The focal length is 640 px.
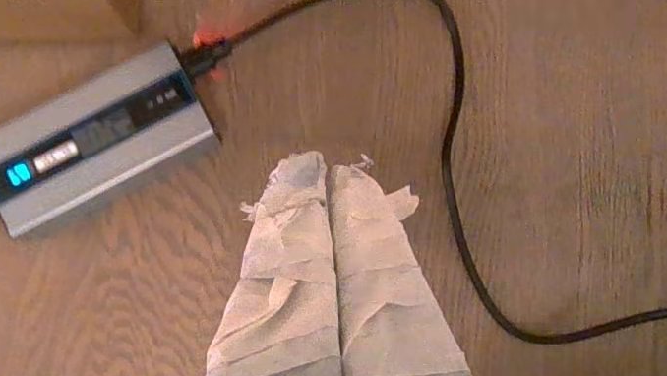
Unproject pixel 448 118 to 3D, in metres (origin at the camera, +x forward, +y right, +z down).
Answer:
(0.629, 0.107, -0.066)

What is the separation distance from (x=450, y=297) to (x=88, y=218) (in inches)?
13.99

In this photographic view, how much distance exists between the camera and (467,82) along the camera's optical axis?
0.634 m

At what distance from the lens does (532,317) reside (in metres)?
0.614

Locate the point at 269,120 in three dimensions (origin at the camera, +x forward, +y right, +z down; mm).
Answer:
(620, -64, -65)

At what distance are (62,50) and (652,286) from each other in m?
0.610

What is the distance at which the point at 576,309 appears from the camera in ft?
2.027

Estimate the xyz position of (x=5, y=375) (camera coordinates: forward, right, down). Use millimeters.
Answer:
(584, -320, 183)

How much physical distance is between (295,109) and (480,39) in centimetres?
19.1

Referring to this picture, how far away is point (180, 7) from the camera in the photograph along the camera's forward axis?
62.8 centimetres

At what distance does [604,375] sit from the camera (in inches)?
24.15

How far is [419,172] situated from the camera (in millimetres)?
621

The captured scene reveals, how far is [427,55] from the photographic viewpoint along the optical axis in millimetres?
634

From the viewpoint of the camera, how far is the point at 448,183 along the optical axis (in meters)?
0.620

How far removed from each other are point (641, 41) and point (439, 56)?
19.4cm

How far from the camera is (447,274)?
2.006 feet

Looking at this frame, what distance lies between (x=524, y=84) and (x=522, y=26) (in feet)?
0.188

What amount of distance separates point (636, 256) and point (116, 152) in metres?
0.490
